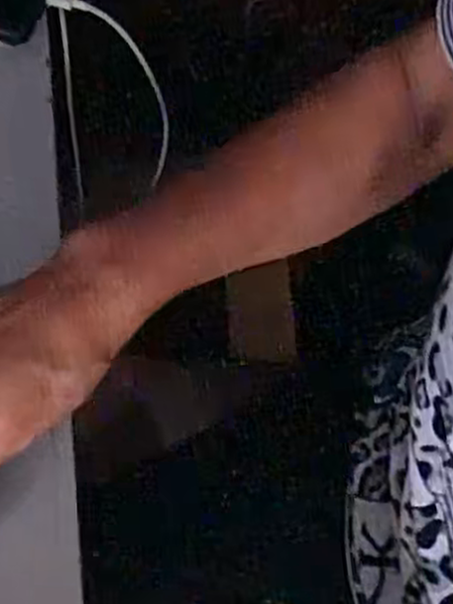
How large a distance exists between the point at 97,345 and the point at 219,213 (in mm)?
82

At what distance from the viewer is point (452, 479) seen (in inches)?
10.54

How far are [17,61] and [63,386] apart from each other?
22.7 centimetres

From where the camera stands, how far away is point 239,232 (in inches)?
13.74

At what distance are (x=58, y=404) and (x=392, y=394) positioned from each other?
20.1 cm

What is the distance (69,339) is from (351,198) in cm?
16.2

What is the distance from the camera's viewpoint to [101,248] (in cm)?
31.7

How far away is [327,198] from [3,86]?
0.196m

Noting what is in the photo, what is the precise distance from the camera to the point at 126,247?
12.69 inches

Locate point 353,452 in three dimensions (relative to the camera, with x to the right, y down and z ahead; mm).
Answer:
(68, 82, 428)

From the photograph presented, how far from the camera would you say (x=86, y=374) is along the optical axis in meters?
0.304

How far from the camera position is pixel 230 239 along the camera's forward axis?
1.142 feet

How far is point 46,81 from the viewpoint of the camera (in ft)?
1.438

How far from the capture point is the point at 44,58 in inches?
17.47

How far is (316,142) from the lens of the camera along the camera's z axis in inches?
13.93

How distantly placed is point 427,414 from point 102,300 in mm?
131

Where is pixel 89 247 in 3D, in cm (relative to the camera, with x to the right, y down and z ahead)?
(-5.7, -2.3, 31.6)

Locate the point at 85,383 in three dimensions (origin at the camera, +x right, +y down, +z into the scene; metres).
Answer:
(-0.056, 0.032, 0.304)
